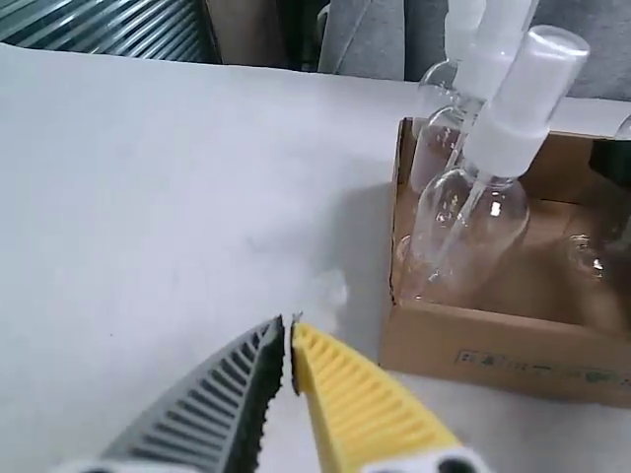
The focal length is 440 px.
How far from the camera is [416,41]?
41.5 centimetres

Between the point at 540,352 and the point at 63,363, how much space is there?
21.0cm

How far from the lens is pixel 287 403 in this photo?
0.20m

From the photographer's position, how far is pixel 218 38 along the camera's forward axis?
3.186 ft

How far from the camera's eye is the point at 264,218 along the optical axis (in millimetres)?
278

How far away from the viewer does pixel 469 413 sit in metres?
0.20

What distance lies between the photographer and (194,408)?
9.0 cm

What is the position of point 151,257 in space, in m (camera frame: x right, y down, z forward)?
(-0.094, 0.012, 0.254)

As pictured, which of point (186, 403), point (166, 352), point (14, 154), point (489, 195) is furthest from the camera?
point (14, 154)

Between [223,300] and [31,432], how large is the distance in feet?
0.32

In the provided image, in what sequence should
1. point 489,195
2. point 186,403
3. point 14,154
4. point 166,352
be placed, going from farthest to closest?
point 14,154 → point 166,352 → point 489,195 → point 186,403

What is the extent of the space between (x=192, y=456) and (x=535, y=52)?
12.7 cm

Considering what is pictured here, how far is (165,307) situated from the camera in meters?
0.23

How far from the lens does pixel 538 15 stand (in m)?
0.37

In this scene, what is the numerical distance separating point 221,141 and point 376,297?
17.5 centimetres

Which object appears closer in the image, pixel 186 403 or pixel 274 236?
pixel 186 403

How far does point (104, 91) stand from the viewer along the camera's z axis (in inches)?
14.98

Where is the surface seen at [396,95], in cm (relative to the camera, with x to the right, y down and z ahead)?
(6.9, -12.3, 38.6)

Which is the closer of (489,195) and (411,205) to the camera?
(489,195)

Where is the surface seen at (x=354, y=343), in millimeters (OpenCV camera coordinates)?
(18, 52, 218)

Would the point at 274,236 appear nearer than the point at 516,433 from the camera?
No

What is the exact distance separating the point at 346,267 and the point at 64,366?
0.15m

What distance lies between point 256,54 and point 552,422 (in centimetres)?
103.5
